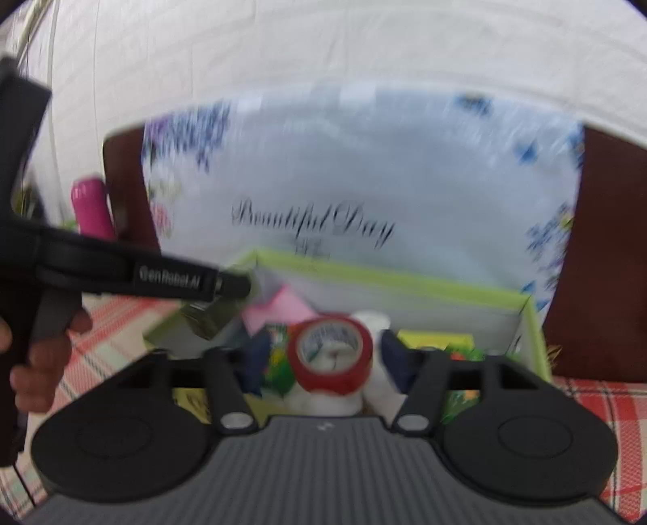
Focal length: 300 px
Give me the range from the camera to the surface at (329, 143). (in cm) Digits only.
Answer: 24.5
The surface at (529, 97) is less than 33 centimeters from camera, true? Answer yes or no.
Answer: yes
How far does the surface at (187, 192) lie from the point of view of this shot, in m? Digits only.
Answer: 0.333
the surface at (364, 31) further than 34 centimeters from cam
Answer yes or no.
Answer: no
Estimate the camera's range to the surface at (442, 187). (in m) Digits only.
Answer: 0.222
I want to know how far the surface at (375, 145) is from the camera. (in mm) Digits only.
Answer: 230
